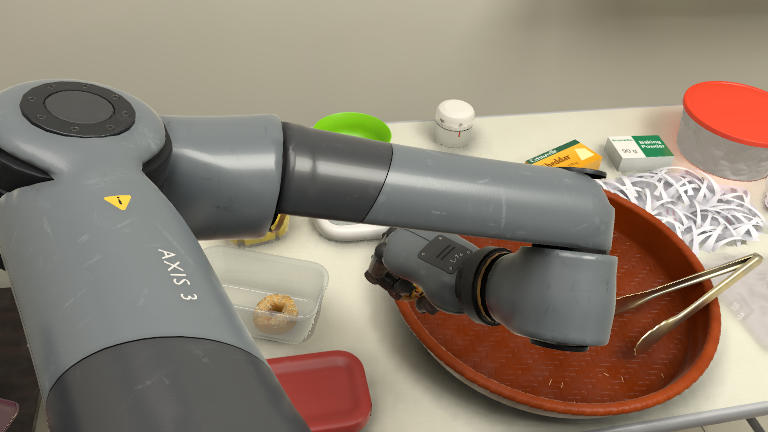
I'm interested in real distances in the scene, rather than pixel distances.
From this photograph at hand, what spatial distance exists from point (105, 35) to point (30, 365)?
0.708m

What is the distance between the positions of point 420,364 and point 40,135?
0.539 meters

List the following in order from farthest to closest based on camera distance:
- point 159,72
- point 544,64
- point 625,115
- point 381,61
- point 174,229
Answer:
point 544,64 → point 381,61 → point 159,72 → point 625,115 → point 174,229

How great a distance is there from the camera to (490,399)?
2.412 feet

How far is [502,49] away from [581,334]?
1.092 m

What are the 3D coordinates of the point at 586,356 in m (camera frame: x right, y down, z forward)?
(0.238, 0.165, 0.784)

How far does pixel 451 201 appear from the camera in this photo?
0.431m

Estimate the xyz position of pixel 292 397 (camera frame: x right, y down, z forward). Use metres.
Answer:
(-0.095, 0.189, 0.695)

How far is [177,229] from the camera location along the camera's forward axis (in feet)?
0.989

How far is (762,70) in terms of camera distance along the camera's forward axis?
1.652 m

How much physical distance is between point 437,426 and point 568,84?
42.12 inches

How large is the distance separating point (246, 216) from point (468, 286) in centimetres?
21.8

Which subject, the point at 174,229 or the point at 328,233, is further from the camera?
the point at 328,233

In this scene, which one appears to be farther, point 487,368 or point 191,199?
point 487,368

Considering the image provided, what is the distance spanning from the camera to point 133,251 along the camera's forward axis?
0.274 metres

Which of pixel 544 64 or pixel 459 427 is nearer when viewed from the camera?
pixel 459 427

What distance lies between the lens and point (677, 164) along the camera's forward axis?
1.101 m

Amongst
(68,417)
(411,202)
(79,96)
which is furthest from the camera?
(411,202)

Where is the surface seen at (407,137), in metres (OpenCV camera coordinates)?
(0.039, -0.131, 1.111)

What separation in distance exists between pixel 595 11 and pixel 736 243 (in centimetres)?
68.4

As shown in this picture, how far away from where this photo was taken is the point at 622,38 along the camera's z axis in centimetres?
150.4

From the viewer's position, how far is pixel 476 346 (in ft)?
2.576

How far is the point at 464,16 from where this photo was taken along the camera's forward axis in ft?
4.546
